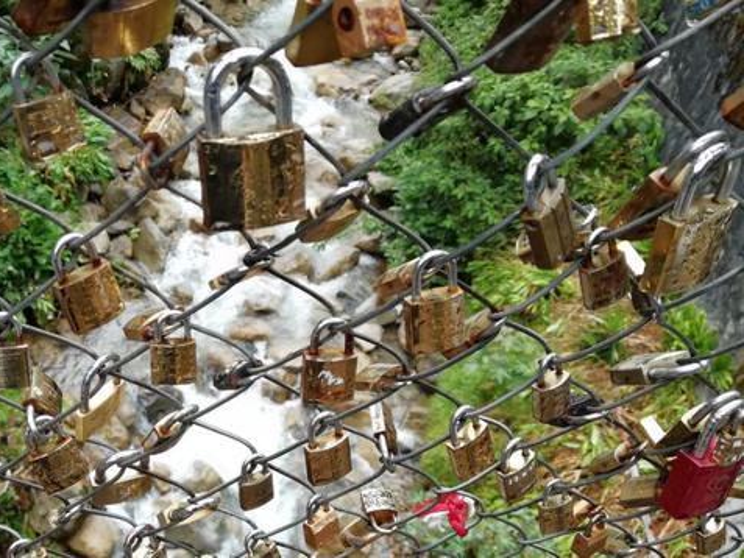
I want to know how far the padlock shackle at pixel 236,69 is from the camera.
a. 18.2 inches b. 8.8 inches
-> a
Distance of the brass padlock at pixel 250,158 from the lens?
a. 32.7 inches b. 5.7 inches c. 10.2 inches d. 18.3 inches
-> d
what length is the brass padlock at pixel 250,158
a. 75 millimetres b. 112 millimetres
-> a
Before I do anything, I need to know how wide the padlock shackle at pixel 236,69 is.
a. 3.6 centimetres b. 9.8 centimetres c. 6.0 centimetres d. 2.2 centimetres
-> a
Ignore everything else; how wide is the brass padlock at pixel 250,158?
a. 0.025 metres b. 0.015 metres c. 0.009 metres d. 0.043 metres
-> d
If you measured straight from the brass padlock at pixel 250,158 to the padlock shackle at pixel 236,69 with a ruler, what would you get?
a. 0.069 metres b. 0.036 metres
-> b
